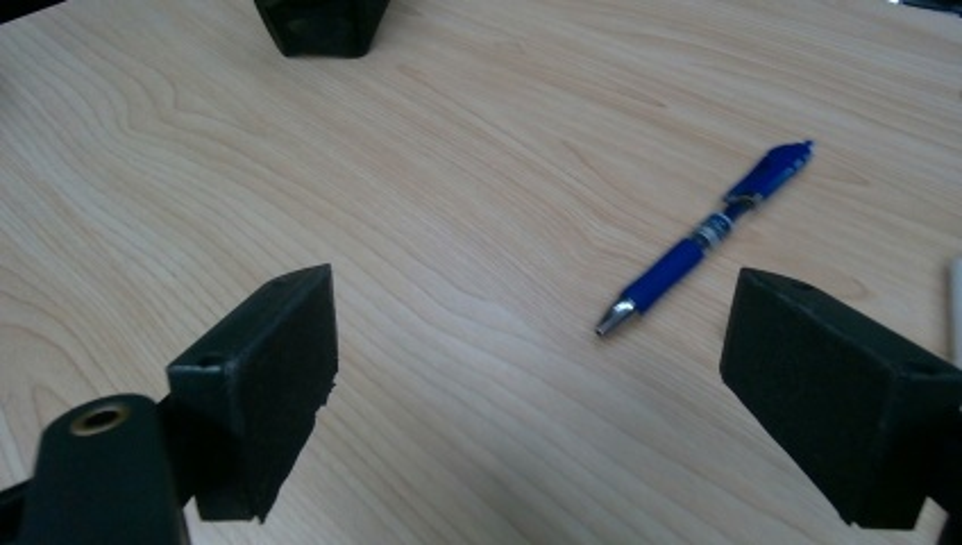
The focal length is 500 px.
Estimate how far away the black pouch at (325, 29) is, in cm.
29.3
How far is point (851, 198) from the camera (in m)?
0.214
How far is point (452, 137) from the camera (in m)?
0.250
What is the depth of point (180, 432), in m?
0.064
